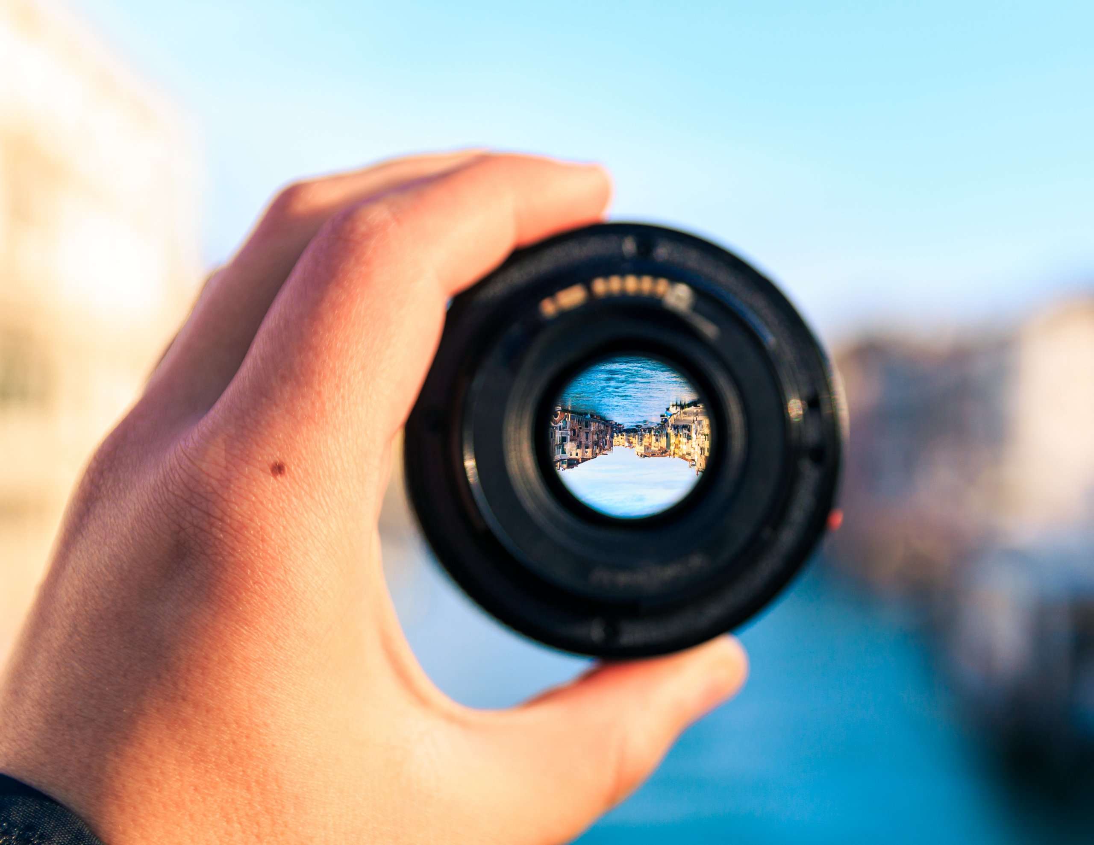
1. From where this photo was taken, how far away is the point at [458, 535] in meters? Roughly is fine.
That's 0.20 m.
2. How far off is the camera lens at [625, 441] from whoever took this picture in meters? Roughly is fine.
Maybe 0.19 m.
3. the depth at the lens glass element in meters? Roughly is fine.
I'd estimate 0.19 m.
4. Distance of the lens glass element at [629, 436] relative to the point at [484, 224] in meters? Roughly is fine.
Roughly 0.04 m.
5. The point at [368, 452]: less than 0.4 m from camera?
yep
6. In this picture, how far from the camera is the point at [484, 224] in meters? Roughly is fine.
The camera is 0.20 m from the point at [484, 224].
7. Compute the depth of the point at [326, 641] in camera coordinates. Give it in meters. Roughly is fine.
0.18 m from the camera.
